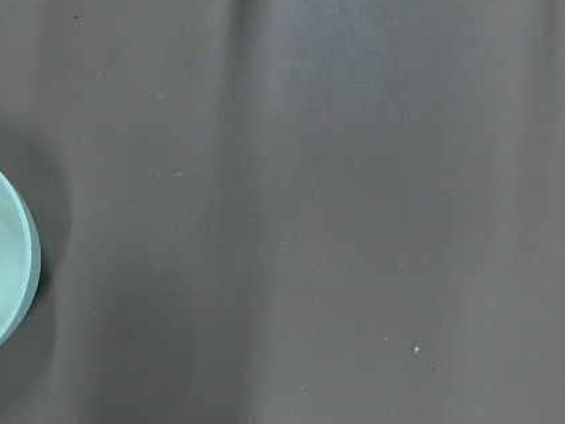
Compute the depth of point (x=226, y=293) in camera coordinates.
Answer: I'd estimate 15.1 inches.
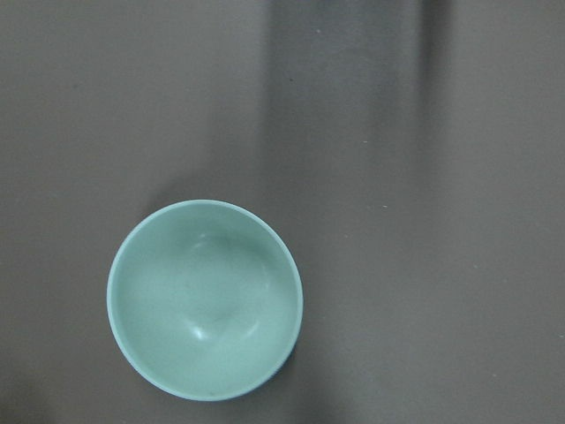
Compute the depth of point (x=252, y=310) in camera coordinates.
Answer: I'd estimate 12.9 inches.
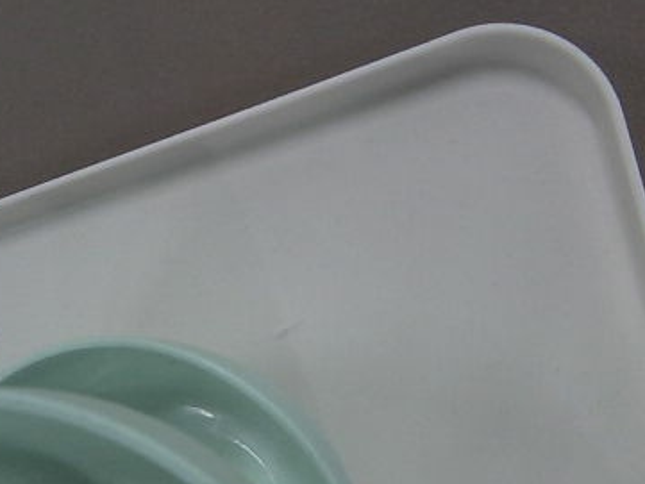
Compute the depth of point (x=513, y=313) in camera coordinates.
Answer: I'd estimate 9.5 inches.
